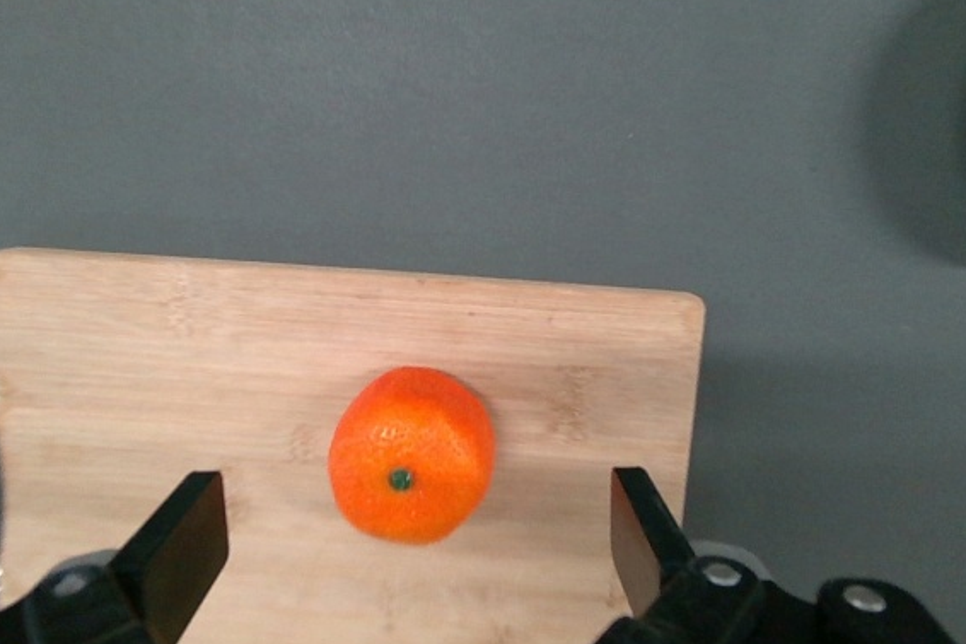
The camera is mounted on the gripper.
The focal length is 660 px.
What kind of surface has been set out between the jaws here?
It's a light wooden board lying on a plain grey surface.
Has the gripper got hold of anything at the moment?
No, nothing
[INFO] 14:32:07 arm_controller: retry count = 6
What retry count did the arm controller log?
The arm controller logged a retry count of 6.
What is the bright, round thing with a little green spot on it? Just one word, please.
Orange
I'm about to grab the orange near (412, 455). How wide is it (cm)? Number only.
6.6
